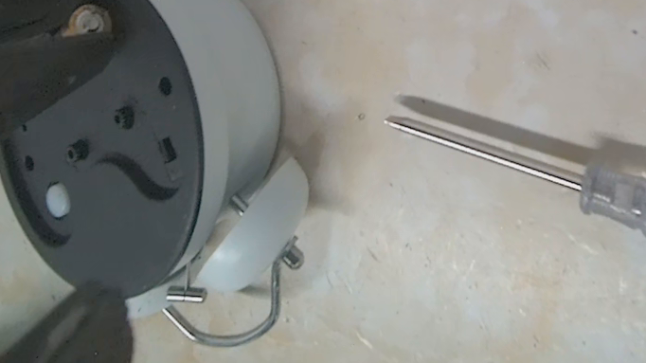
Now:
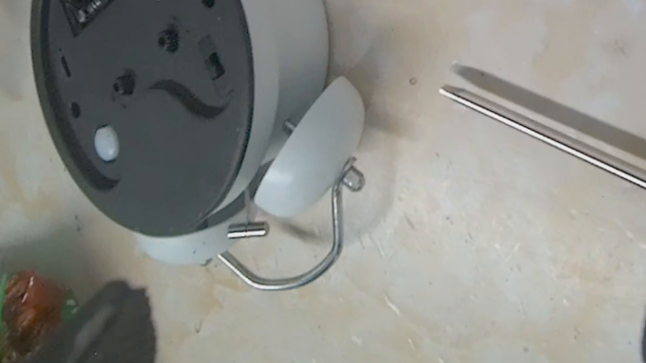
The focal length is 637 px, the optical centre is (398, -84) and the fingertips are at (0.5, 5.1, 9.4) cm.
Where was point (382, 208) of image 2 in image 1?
[345, 245]
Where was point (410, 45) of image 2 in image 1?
[356, 83]
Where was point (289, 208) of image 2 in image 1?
[238, 283]
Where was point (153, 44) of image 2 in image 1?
[109, 119]
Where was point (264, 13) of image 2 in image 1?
[211, 77]
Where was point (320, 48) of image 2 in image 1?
[271, 102]
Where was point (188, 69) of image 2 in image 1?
[141, 146]
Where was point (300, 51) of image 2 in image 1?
[250, 102]
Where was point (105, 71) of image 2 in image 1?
[60, 135]
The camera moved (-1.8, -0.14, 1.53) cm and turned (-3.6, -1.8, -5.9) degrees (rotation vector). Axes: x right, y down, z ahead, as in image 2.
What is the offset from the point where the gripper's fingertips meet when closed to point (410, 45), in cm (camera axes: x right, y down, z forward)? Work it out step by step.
In image 1: (356, 83)
Lens distortion: small
Without the rotation = (356, 83) rotated by (3.6, 1.8, 5.9) degrees = (362, 37)
Disparity in x = 362 - 410 = -48 px
Pixels from centre = 362 - 398 = -36 px
Depth = (focal length · move right - pixels from centre · move ahead) / disparity = (637 · (-1.8) - (-36) · 1.53) / (-48) = (-1146.6 - (-55.08)) / (-48) = -1091.52 / (-48) = 22.7 cm
Right of the camera ≈ 0.4 cm
Down from the camera ≈ 4.3 cm
From the fingertips = (right, down, depth) - fingertips = (0.4, 4.3, 22.7) - (0.5, 5.1, 9.4) = (-0.1, -0.8, 13.3) cm
Between the fingers? no
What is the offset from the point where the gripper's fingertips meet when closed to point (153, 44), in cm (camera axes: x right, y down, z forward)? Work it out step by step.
In image 1: (109, 119)
Lens distortion: small
Without the rotation = (109, 119) rotated by (3.6, 1.8, 5.9) degrees = (121, 45)
Disparity in x = 121 - 153 = -32 px
Pixels from centre = 121 - 398 = -277 px
Depth = (focal length · move right - pixels from centre · move ahead) / disparity = (637 · (-1.8) - (-277) · 1.53) / (-32) = (-1146.6 - (-423.81)) / (-32) = -722.79 / (-32) = 22.6 cm
Right of the camera ≈ -8.7 cm
Down from the camera ≈ 4.2 cm
From the fingertips = (right, down, depth) - fingertips = (-8.7, 4.2, 22.6) - (0.5, 5.1, 9.4) = (-9.2, -0.9, 13.2) cm
Between the fingers? no
